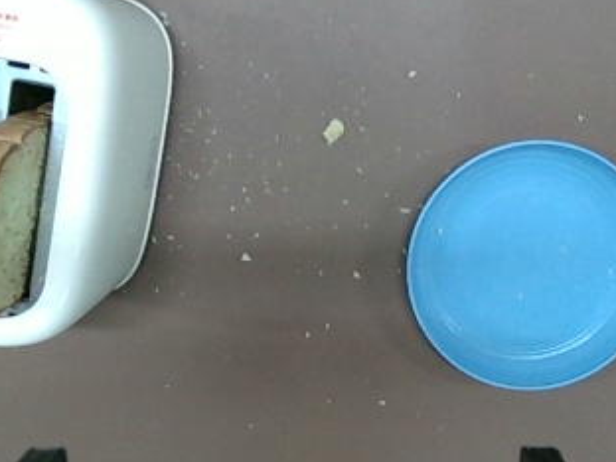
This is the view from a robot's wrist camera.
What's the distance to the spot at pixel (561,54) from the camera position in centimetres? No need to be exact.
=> 58cm
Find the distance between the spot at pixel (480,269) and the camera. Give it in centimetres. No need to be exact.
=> 61cm
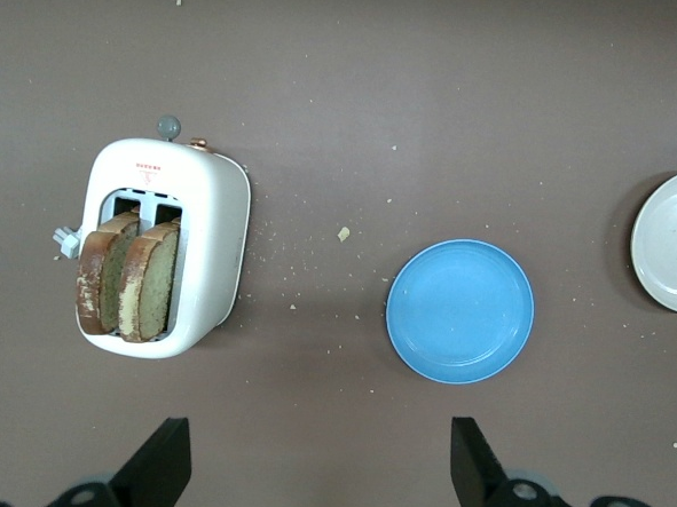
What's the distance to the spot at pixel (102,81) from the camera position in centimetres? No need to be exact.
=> 58cm
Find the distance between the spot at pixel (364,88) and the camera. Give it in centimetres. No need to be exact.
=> 58cm
